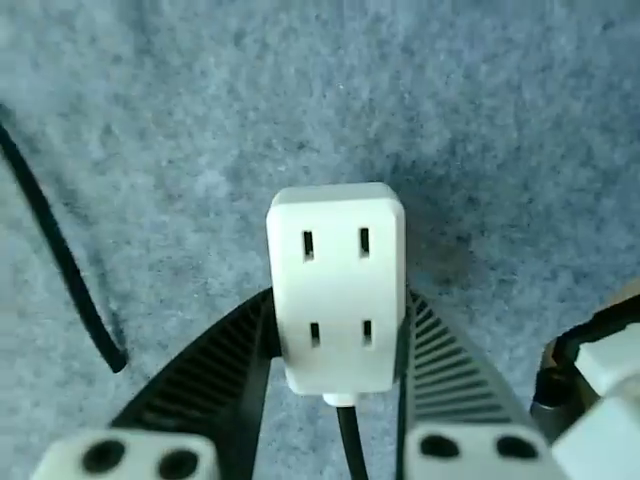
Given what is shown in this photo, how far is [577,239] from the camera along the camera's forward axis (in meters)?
0.135

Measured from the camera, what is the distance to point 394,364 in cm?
11.8

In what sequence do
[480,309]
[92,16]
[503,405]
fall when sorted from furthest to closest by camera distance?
[480,309], [92,16], [503,405]

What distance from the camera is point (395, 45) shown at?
11.4 centimetres

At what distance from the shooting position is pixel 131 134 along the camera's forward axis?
12.5cm

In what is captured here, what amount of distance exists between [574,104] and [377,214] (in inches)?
2.49

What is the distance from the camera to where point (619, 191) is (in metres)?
0.128

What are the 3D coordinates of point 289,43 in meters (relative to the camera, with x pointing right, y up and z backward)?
(-0.008, 0.050, -0.115)

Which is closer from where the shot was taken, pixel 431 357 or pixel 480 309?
pixel 431 357

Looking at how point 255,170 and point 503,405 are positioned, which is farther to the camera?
point 255,170

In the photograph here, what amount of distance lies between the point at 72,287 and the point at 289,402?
83 mm

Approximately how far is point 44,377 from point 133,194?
8.2cm

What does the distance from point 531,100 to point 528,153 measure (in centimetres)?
1.4

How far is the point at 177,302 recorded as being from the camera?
14.8 centimetres

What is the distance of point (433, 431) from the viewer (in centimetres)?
7.7

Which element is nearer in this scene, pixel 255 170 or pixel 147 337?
pixel 255 170

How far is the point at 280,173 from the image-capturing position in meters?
0.129

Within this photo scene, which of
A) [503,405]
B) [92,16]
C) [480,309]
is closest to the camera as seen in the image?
[503,405]

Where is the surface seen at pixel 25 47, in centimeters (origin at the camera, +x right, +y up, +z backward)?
(-7.6, 5.0, -11.7)

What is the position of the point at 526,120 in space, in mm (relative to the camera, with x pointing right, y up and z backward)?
(55, 32, -121)

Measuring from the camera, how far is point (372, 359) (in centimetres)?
11.7

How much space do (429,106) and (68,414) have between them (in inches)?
6.55

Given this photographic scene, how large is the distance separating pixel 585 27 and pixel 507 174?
0.130 ft
